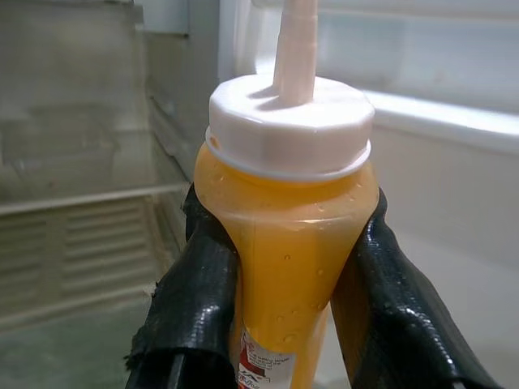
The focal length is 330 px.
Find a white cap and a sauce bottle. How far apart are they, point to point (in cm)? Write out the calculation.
White cap: at (294, 126), depth ≈ 5.7 cm
Sauce bottle: at (285, 177), depth ≈ 6.0 cm
Difference across the image ≈ 0.9 cm
Depth difference = 6.0 - 5.7 = 0.3 cm
Total distance = √(difference across the image² + depth difference²) = √(0.9² + 0.3²) = 0.9 cm
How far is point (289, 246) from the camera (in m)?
0.064
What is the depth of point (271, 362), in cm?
9.4
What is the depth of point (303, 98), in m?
0.061
